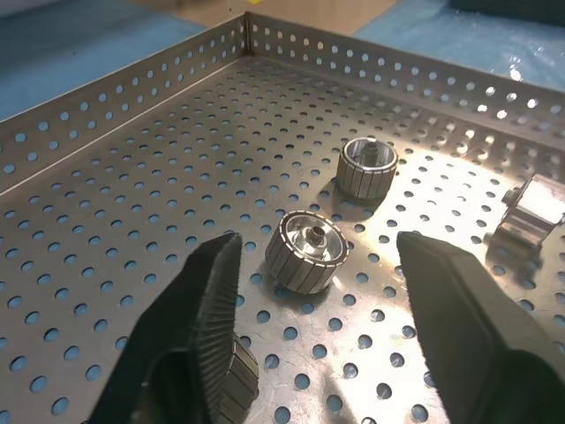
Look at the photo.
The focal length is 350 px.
How far away does the point at (346, 382) sit from the point where this was shot, in mm? Roughly is fine. Just the number. Answer: 145
Is the point at (357, 283) nearer than 320 millimeters to the camera or not? True or false? Answer: true
Need the farther of the point at (440, 41) and the point at (336, 86) from the camera. Answer: point at (440, 41)
Now find how far the point at (440, 41) is from the point at (124, 251). (Unit: mm) Roughly is fine. Just the number. Answer: 427
How far into the scene is the point at (124, 251), counting from the camera, in mm? Roughly is fine. Just the number. Answer: 191
I'm checking: the point at (485, 63) further than 200 millimeters from the camera? True or false? Answer: true
Work out how far the point at (336, 86) is from the point at (114, 36). (Unit: mm) Roughly is fine. Just the number. Answer: 270
Check whether the distance from the camera to the point at (114, 36) exceeds 200 millimeters. True or false? Answer: true
